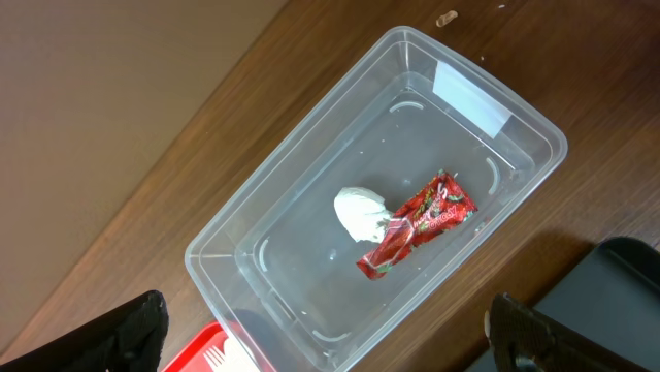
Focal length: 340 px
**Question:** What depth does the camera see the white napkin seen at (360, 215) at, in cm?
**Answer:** 35.1 centimetres, roughly.

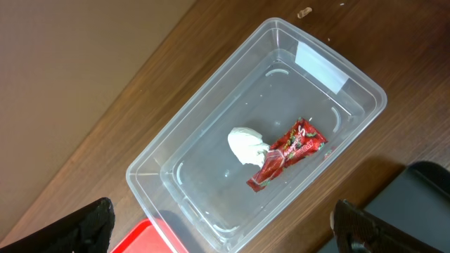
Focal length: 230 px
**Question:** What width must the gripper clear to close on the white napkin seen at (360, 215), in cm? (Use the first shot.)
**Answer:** Around 6.1 centimetres across.

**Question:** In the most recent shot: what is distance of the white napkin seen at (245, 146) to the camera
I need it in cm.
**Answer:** The camera is 35.0 centimetres from the white napkin seen at (245, 146).

